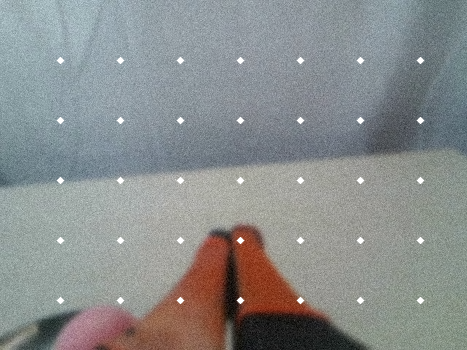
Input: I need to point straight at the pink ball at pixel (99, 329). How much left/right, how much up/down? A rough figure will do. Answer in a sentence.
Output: Adjust 108 millimeters to the left and 165 millimeters down.
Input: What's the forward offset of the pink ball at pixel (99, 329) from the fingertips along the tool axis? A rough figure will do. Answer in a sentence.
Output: That'd be 133 millimeters.
